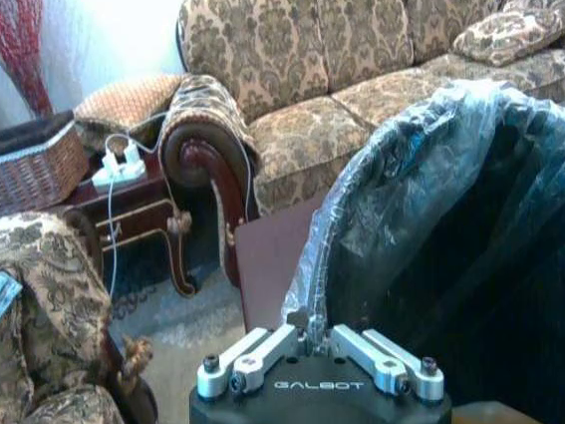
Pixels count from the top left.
**What's the camera-distance offset of the point at (139, 415) beyond the point at (544, 313)?
A. 102 mm
B. 734 mm
C. 380 mm
D. 197 mm**
B

**What distance separates the point at (313, 64) from the camera?
A. 1211 mm
B. 1817 mm**
B

**Given the point at (390, 375) and the point at (534, 128), return the one farther from the camera.
A. the point at (534, 128)
B. the point at (390, 375)**
A

**Depth check: which is nearer the camera, the point at (121, 266) or the point at (245, 290)?
A. the point at (245, 290)
B. the point at (121, 266)**
A

